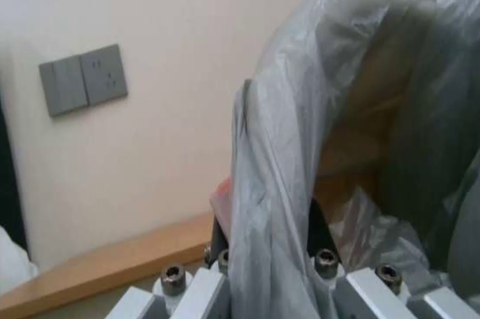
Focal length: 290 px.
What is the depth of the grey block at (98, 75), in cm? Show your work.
Real size ≈ 8.3 cm
Edges: (84, 78), (123, 70)
Apparent size = sqrt((123 - 84)^2 + (78 - 70)^2) = 40 px
Distance = focal length * real size / apparent size = 290 * 8.3 / 40 = 60.2 cm
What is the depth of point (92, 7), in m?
0.616
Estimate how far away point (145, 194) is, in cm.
63.5
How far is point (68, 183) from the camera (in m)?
0.617
